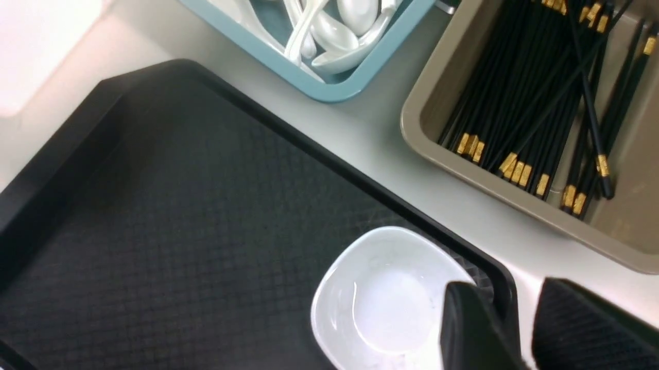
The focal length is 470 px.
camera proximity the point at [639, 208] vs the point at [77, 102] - The point at [639, 208]
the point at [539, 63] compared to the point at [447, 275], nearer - The point at [447, 275]
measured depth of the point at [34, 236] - 15.3 inches
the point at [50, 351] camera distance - 14.7 inches
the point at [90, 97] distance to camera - 16.1 inches
